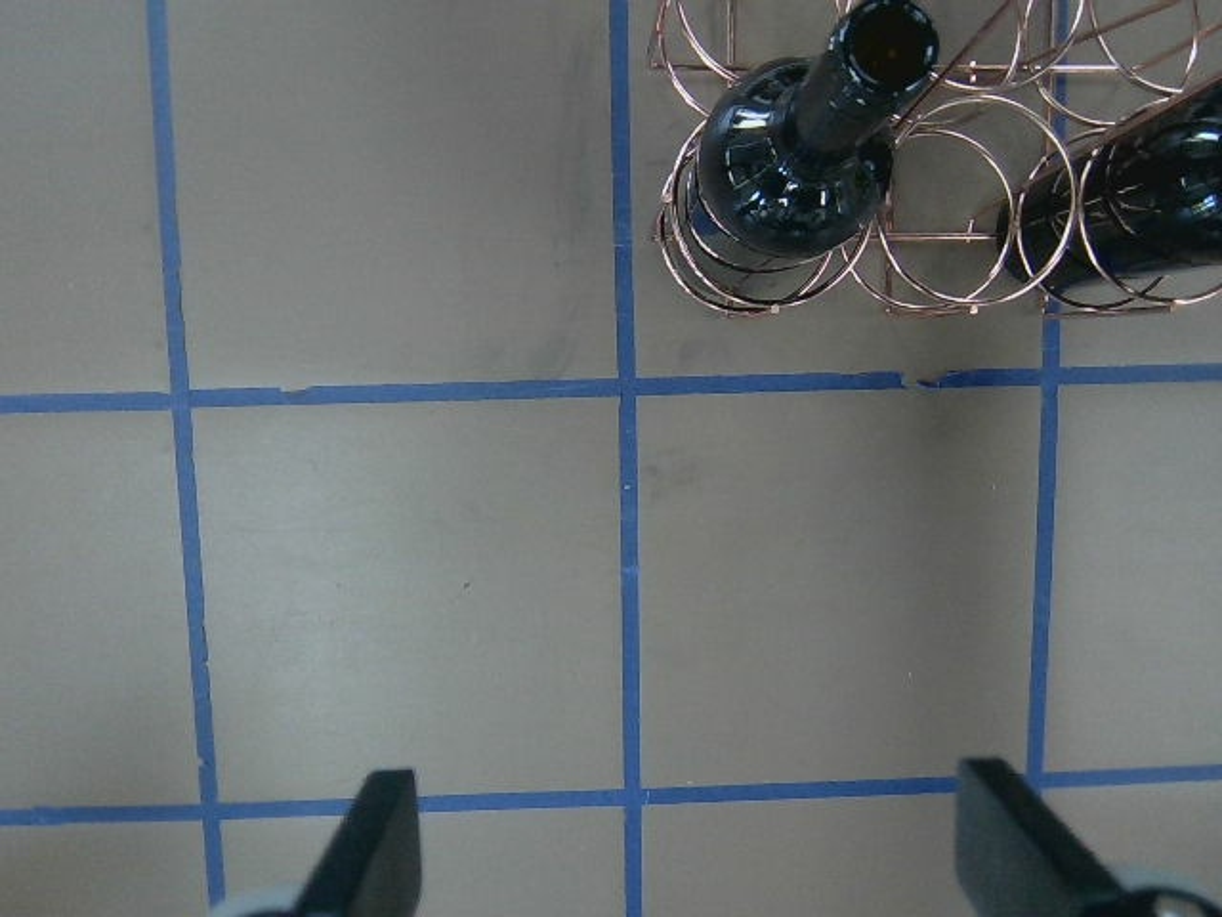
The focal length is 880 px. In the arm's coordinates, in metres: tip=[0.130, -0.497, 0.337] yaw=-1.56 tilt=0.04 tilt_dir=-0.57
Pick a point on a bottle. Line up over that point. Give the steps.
Bottle: at (791, 176)
Where the gripper would land: (625, 527)
Error right in the picture ~ 0.054 m
Error up in the picture ~ 0.144 m
Picture right, in the arm's axes = (cos(yaw), sin(yaw)) = (cos(-1.56), sin(-1.56)) = (0.011, -1.000)
Picture up, in the arm's axes = (-sin(yaw), cos(yaw)) = (1.000, 0.011)
Move = error right * picture right + error up * picture up = 0.054 * (0.011, -1.000) + 0.144 * (1.000, 0.011) = (0.145, -0.052) m
Target = tip + move = (0.130, -0.497) + (0.145, -0.052) = (0.275, -0.549) m
Length of the move = sqrt(0.145**2 + (-0.052)**2) = 0.154 m
Lined up before the move (within 0.02 m)? 0.154 >= 0.02, so no
